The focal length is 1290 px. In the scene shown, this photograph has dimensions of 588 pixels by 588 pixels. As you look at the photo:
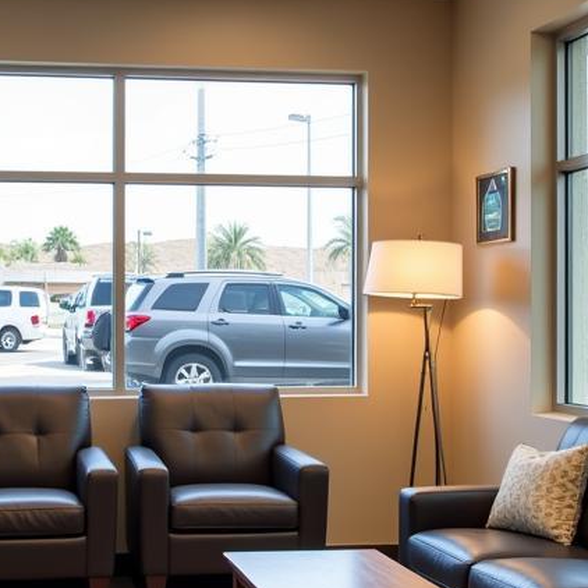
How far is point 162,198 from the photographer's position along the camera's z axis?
622 cm

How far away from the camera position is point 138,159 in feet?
20.3

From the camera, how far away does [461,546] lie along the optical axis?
4.28 metres

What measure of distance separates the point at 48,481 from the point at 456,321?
2108mm

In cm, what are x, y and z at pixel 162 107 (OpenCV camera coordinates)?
(-63, -88, 624)

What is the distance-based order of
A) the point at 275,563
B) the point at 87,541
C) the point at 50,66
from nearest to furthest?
the point at 275,563 → the point at 87,541 → the point at 50,66

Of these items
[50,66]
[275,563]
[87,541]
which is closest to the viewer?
[275,563]

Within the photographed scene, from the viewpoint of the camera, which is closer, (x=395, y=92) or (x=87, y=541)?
(x=87, y=541)

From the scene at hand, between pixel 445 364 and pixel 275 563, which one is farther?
pixel 445 364

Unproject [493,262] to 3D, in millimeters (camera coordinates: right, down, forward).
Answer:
(898, -136, 5888)

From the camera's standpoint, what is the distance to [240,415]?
19.2 feet

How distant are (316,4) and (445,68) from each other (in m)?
0.70

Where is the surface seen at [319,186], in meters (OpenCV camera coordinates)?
(0.12, -0.52, 6.40)

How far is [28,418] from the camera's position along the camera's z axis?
18.6 feet

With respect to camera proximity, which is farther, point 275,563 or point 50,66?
point 50,66

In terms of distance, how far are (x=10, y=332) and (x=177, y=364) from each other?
811 millimetres

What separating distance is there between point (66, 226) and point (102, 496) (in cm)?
155

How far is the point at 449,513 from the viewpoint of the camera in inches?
184

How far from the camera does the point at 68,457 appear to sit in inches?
222

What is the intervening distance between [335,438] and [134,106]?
1855mm

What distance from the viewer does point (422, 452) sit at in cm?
631

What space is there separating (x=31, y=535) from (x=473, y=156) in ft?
8.90

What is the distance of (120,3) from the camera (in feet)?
20.0
